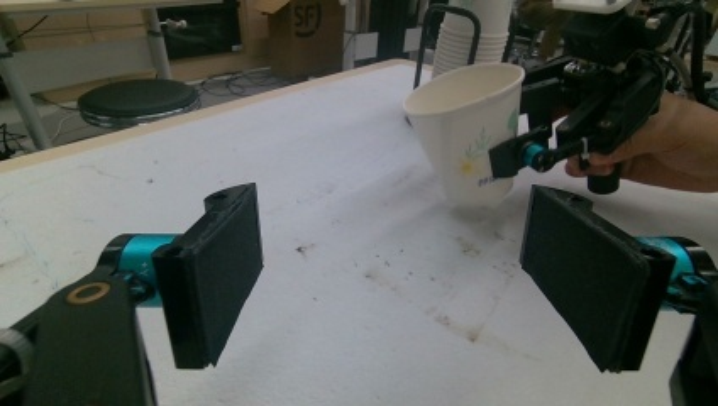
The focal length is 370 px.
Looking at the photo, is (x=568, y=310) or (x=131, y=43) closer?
(x=568, y=310)

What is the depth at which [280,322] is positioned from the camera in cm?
20.0

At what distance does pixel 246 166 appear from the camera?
33.7 cm

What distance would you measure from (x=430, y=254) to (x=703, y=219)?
0.255 metres

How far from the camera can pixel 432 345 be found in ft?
0.632

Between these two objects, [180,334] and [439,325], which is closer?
[180,334]

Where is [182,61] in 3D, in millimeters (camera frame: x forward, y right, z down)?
(2503, -1215, -969)

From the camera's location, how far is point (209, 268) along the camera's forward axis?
73 millimetres

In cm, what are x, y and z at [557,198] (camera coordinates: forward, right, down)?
(9.3, 5.0, -0.1)

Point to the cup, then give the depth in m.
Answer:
(464, 127), 0.234 m

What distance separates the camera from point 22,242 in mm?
237

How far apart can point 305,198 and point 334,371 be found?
15.2 cm

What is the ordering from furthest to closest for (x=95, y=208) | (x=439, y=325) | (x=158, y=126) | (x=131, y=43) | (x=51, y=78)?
1. (x=131, y=43)
2. (x=51, y=78)
3. (x=158, y=126)
4. (x=95, y=208)
5. (x=439, y=325)

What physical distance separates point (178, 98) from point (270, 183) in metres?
0.919

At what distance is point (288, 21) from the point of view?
2.540 metres

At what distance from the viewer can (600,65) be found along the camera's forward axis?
246 millimetres

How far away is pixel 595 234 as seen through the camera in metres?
0.077

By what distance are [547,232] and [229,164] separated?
298 millimetres
